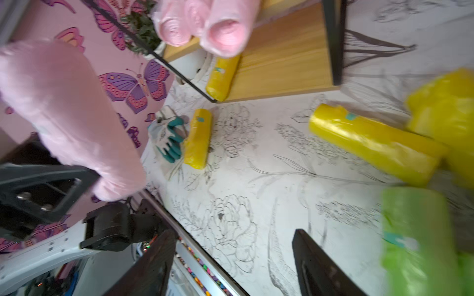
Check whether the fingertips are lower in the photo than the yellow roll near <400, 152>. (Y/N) Y
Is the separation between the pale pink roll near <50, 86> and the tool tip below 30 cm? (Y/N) Y
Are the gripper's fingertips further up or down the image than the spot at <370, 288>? up
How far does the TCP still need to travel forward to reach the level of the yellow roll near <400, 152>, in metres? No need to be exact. 0.10 m
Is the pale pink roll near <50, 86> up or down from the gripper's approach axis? up
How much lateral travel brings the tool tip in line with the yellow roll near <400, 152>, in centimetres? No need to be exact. right: 19 cm
